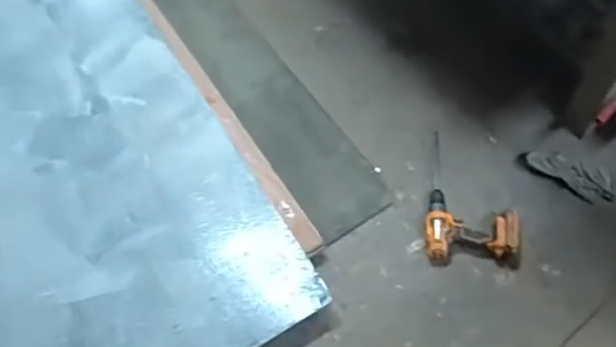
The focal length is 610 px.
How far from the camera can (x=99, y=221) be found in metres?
1.57

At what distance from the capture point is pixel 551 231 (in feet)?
5.09

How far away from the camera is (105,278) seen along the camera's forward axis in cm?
148.5

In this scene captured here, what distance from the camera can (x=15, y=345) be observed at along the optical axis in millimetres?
1423

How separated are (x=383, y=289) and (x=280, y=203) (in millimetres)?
341

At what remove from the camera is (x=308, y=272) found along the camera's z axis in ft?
4.74

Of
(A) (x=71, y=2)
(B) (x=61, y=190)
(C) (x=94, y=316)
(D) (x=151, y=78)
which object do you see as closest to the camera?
(C) (x=94, y=316)

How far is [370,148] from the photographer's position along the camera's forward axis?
1756 mm

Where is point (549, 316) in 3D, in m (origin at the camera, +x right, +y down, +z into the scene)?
(0.587, 0.347, 1.469)

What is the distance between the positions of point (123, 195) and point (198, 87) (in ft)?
1.27

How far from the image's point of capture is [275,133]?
1716 mm

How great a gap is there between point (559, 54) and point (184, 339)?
4.107ft

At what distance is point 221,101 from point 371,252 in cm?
60.9

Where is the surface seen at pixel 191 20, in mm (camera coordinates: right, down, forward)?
(-383, -502, 1993)

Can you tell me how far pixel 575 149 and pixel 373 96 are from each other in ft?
1.93

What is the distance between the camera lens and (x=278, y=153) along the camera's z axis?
167.4 centimetres

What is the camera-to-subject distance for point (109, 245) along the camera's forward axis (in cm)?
153.2

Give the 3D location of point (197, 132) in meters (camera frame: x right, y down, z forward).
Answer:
(-0.305, -0.113, 1.677)

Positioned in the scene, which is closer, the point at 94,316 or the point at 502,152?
the point at 94,316

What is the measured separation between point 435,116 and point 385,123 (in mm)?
145

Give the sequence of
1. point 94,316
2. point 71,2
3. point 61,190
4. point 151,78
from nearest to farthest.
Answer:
point 94,316, point 61,190, point 151,78, point 71,2

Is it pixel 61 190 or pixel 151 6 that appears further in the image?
pixel 151 6

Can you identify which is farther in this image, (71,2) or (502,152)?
(71,2)
